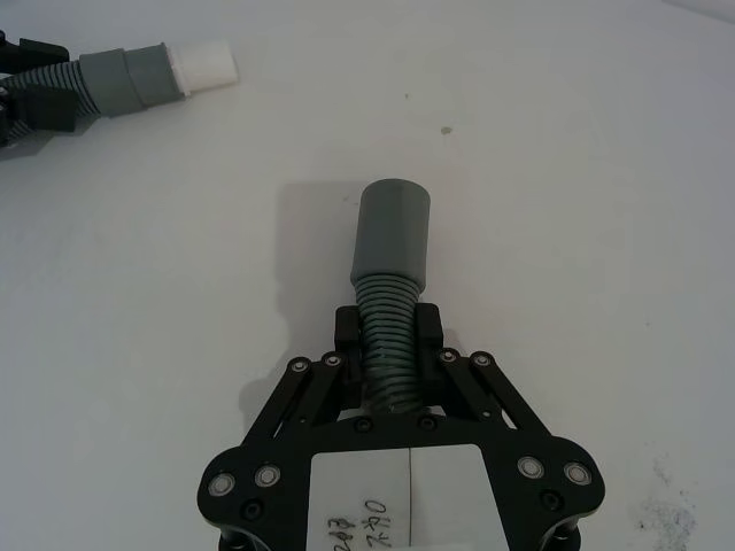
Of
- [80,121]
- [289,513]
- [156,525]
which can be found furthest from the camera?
[80,121]

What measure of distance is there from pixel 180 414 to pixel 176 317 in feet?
0.114

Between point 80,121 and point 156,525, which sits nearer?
point 156,525

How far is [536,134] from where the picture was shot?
197mm

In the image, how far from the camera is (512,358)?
0.523ft

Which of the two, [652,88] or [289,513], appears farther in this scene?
[652,88]

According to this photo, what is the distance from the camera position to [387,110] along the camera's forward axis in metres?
0.200

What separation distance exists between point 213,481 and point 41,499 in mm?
78

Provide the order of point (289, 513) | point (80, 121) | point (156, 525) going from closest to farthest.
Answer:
point (289, 513)
point (156, 525)
point (80, 121)

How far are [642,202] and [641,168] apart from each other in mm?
17

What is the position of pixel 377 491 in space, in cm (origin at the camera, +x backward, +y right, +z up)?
(-9.9, 0.2, -4.8)

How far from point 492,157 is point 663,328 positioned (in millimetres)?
93

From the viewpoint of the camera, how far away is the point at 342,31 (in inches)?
8.61

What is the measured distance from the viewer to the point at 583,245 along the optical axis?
0.579 ft

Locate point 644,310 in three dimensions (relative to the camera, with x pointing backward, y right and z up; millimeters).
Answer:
(-167, 103, -13)

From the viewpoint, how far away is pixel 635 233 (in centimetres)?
17.9

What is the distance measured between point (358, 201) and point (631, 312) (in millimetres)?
112

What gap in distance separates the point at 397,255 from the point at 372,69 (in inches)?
3.93

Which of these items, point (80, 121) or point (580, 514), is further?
point (80, 121)

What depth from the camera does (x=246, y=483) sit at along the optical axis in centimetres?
10.3

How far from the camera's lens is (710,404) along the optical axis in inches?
6.08

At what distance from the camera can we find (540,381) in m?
0.156

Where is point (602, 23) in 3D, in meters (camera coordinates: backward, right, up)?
(-0.224, 0.117, 0.127)
